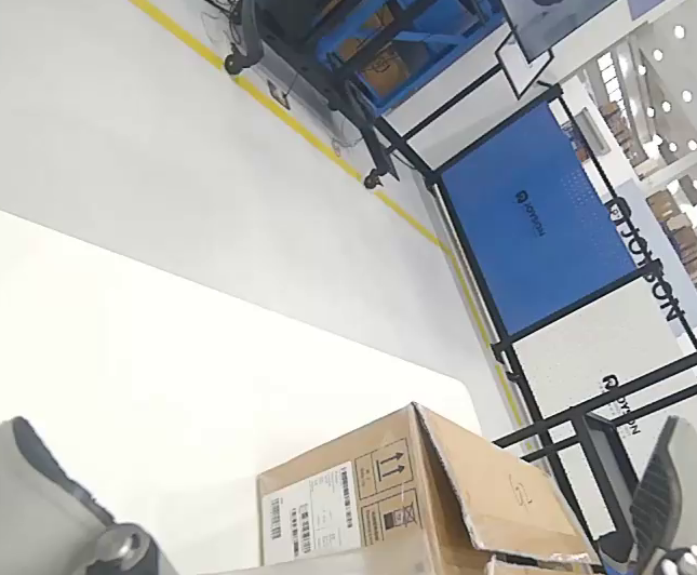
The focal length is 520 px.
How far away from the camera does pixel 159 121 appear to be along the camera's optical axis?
1.859 metres

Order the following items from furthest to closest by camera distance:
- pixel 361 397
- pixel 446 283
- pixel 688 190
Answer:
pixel 688 190 → pixel 446 283 → pixel 361 397

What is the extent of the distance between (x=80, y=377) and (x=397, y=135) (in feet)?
11.487

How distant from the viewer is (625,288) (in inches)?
120.66

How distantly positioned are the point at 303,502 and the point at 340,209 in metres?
2.348

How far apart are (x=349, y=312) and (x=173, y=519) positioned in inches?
71.97

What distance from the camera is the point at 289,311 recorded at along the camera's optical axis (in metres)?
1.835

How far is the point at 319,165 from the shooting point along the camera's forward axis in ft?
8.901

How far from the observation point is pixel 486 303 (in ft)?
11.727

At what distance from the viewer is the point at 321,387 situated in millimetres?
578

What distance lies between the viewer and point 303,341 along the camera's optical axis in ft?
1.970

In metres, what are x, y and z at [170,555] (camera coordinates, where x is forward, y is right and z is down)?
(0.328, -0.121, 0.175)

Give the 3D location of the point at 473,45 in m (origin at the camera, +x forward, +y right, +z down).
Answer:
(3.379, 0.763, -1.443)

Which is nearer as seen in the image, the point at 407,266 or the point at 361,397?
the point at 361,397

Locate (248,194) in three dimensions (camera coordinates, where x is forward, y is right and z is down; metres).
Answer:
(2.043, -0.360, -0.329)

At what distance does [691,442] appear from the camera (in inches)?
3.81

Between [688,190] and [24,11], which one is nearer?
[24,11]

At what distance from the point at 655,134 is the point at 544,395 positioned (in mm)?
3541

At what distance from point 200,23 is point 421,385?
2217 mm

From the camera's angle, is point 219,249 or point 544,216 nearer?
point 219,249

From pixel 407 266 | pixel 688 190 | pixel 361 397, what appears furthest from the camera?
pixel 688 190

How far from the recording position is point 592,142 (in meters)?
3.747

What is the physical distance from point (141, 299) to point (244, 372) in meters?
0.108
